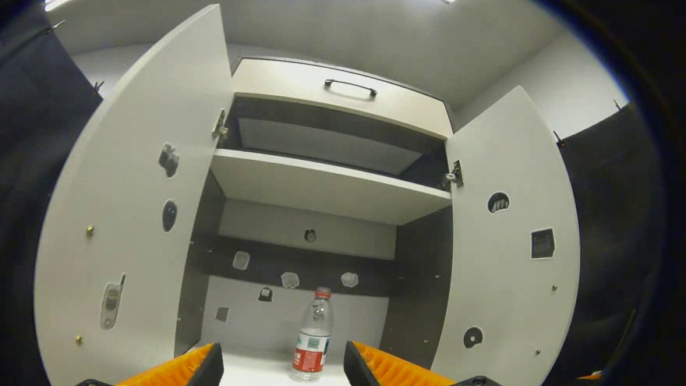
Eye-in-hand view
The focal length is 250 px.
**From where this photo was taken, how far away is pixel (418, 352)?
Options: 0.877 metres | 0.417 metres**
0.417 metres

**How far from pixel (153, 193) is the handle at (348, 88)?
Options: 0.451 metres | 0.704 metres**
0.451 metres

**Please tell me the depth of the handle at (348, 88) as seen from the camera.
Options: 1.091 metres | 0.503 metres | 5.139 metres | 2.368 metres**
0.503 metres

